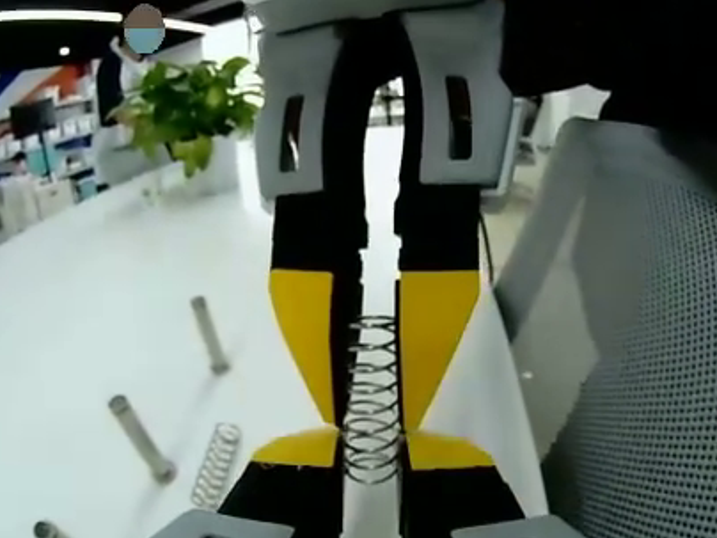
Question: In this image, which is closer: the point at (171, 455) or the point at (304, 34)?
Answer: The point at (304, 34)

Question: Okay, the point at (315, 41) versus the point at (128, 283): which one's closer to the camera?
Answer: The point at (315, 41)

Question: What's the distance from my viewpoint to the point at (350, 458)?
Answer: About 4.1 inches

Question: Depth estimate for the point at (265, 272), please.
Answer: About 15.9 inches

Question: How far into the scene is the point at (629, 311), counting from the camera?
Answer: About 6.8 inches

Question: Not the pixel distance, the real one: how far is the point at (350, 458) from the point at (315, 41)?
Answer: About 5.3 inches

